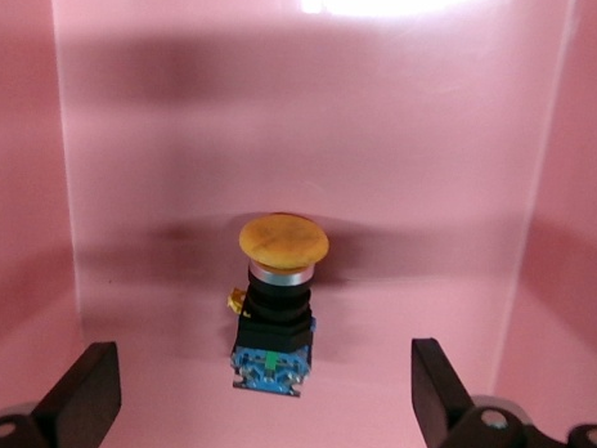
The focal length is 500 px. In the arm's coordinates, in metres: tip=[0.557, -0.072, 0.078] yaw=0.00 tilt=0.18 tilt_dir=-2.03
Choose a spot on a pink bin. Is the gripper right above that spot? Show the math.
Pink bin: pixel (438, 58)
Spot straight below the gripper: (282, 278)
Offset right in the picture ~ 0.066 m
Offset up in the picture ~ 0.089 m
Picture right, in the arm's axes = (cos(yaw), sin(yaw)) = (cos(0.00), sin(0.00)) = (1.000, 0.000)
Picture up, in the arm's axes = (-sin(yaw), cos(yaw)) = (0.000, 1.000)
Move = offset right * picture right + offset up * picture up = 0.066 * (1.000, 0.000) + 0.089 * (0.000, 1.000) = (0.066, 0.089) m
Goal = tip + move = (0.557, -0.072) + (0.066, 0.089) = (0.623, 0.017) m
Distance to move = sqrt(0.066**2 + 0.089**2) = 0.111 m
Lined up (within 0.02 m)? 0.111 >= 0.02, so no
